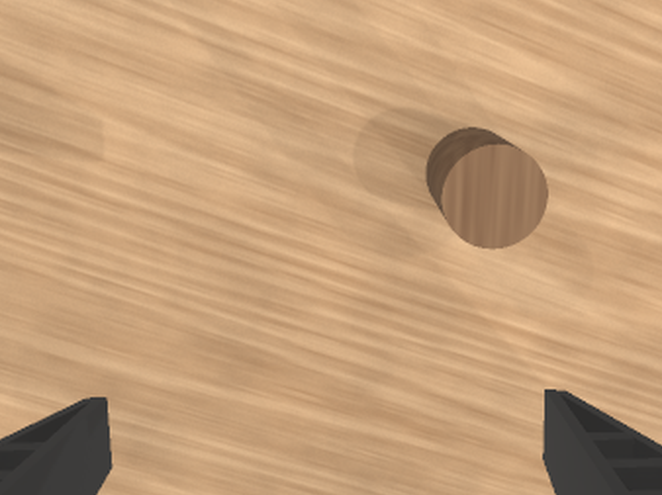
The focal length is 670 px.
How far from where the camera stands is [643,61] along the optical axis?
26.2 cm

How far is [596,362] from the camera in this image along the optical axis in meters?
0.304

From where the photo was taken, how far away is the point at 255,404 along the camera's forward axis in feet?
1.017

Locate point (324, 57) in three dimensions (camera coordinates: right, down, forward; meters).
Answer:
(-0.003, -0.076, 0.263)

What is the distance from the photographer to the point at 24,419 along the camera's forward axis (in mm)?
312

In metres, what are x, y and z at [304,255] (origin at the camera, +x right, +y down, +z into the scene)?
(-0.011, 0.003, 0.289)

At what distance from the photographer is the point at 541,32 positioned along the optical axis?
0.849 ft

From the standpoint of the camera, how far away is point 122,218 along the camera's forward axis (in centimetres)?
28.4

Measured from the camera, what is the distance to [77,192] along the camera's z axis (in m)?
0.281

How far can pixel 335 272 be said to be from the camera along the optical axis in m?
0.291

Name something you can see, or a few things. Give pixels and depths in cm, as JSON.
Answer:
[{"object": "cylinder", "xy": [486, 188], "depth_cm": 23.4}]
